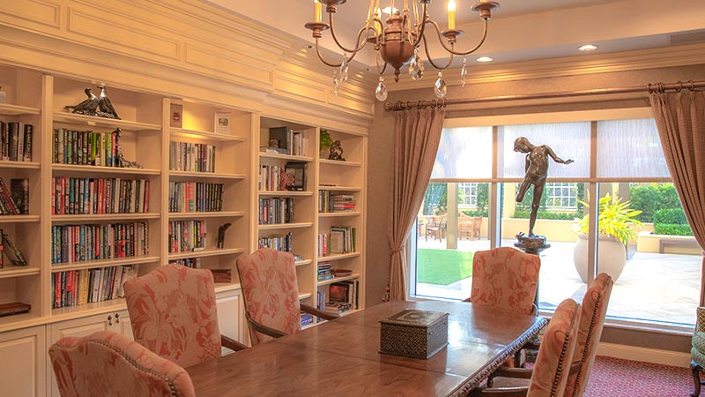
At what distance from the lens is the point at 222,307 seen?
4090mm

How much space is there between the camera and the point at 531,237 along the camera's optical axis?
4.82 m

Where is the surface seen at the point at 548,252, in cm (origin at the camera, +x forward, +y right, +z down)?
(534, 191, 53)

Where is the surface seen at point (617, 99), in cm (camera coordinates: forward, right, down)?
(485, 235, -88)

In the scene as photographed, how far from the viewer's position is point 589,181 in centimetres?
502

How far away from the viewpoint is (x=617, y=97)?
15.8 feet

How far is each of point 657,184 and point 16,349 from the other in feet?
16.2

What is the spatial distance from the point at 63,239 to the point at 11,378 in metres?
0.79

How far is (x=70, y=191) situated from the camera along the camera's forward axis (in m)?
3.22

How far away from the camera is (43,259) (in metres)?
2.96

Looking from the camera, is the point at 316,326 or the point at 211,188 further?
the point at 211,188

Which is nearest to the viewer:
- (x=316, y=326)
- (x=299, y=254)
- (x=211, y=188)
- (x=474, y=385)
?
(x=474, y=385)

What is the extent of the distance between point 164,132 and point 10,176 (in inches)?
35.7

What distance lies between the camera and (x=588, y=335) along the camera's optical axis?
2244 millimetres

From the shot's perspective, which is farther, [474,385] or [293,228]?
[293,228]

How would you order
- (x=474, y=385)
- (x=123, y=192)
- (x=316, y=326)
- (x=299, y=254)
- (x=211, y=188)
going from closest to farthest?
(x=474, y=385) → (x=316, y=326) → (x=123, y=192) → (x=211, y=188) → (x=299, y=254)

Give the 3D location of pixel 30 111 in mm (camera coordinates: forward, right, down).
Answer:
(2910, -1714, -462)

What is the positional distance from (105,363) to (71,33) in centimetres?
226

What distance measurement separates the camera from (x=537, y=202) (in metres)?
4.92

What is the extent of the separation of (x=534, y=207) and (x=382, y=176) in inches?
67.6

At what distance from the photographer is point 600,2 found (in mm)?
4371

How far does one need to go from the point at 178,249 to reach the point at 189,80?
3.90ft
